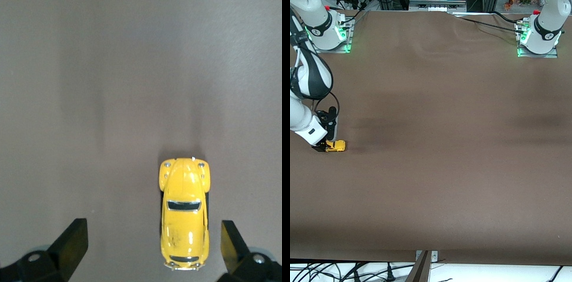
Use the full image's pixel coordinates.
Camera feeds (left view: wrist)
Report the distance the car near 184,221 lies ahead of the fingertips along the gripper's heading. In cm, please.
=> That'd be 2.8cm.
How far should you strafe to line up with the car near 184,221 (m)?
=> 0.023m right to line up with the car near 184,221.
